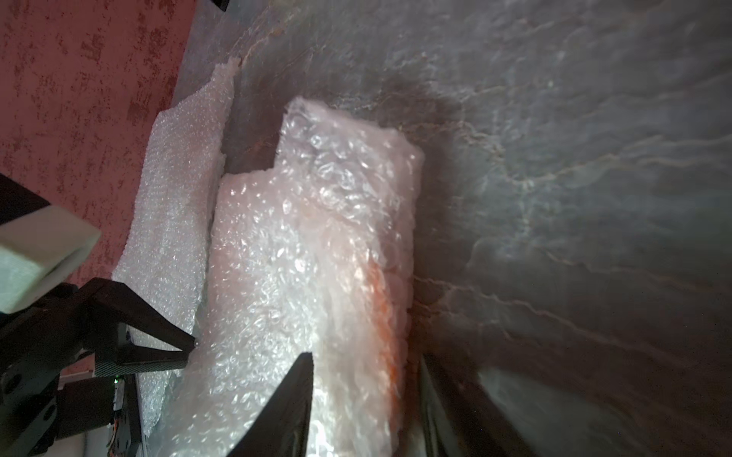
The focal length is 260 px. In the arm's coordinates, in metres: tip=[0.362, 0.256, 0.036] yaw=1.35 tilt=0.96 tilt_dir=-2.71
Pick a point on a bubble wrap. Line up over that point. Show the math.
Bubble wrap: at (161, 267)
Spot straight below the gripper: (390, 360)
Gap right in the picture ≈ -0.325 m
Gap up in the picture ≈ 0.051 m
Picture right, in the arm's axes = (cos(yaw), sin(yaw)) = (cos(1.35), sin(1.35)) = (0.219, 0.976)
Picture up, in the arm's axes = (-sin(yaw), cos(yaw)) = (-0.976, 0.219)
Move = gap right × picture right + gap up × picture up = -0.325 × (0.219, 0.976) + 0.051 × (-0.976, 0.219) = (-0.121, -0.306) m
Goal = tip + move = (0.362, 0.256) + (-0.121, -0.306) = (0.241, -0.050) m
Distance to move = √((-0.121)² + (-0.306)²) = 0.329 m
Lined up already (within 0.02 m)? 0.329 ≥ 0.02, so no
